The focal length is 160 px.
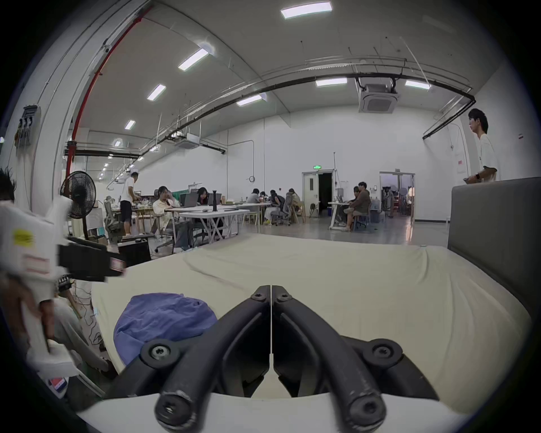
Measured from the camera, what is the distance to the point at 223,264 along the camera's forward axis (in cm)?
84.2

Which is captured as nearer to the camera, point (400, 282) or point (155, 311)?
point (155, 311)

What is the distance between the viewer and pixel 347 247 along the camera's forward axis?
1103 millimetres

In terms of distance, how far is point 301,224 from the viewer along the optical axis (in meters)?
5.146

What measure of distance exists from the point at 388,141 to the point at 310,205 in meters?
4.642

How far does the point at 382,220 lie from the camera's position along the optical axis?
5056mm

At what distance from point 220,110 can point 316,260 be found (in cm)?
827.3

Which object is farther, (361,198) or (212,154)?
(212,154)

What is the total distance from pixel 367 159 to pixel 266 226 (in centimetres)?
510.8

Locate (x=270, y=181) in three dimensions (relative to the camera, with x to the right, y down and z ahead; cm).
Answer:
(2.6, -175.2, 778.3)

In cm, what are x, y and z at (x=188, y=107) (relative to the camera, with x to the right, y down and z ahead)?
(-374.1, -500.2, 560.1)

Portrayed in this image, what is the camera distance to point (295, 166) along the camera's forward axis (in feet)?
23.536

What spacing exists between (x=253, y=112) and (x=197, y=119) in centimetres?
356.2

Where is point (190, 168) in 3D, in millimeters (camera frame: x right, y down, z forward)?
(-5719, -3432, 10267)

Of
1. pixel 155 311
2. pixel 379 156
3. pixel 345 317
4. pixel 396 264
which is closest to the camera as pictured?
pixel 155 311

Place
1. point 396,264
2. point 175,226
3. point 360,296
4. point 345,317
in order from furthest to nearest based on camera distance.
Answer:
point 175,226
point 396,264
point 360,296
point 345,317

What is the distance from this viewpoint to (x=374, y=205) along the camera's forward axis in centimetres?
547.6

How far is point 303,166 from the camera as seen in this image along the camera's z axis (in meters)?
7.020

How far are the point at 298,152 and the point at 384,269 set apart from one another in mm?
7195

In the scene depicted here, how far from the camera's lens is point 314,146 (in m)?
6.679

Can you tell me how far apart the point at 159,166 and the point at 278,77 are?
1004.7 centimetres

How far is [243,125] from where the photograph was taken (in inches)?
320.29

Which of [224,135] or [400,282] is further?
[224,135]
